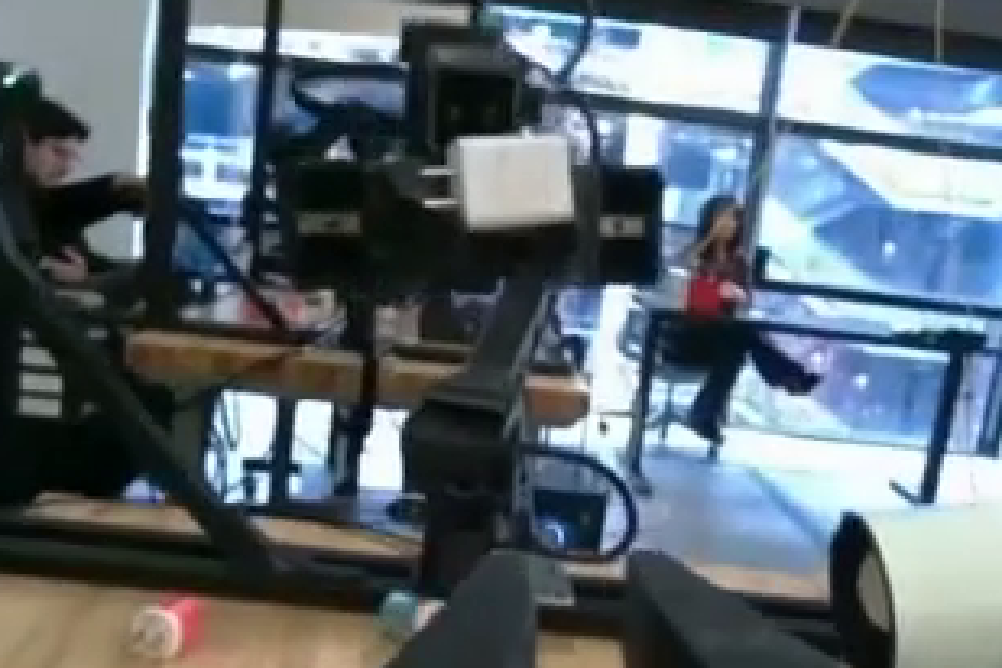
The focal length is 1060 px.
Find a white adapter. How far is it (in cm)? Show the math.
Pixel: (513, 167)
Edges: (457, 186), (573, 179)
Apparent span = √((573 - 457)² + (186 - 179)²) = 116 px
Actual span ≈ 5.1 cm
Depth = focal length × actual span / apparent span = 1060 × 5.1 / 116 = 46.6 cm
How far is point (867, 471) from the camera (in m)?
4.492
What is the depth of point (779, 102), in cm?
428.9
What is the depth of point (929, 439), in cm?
451.8
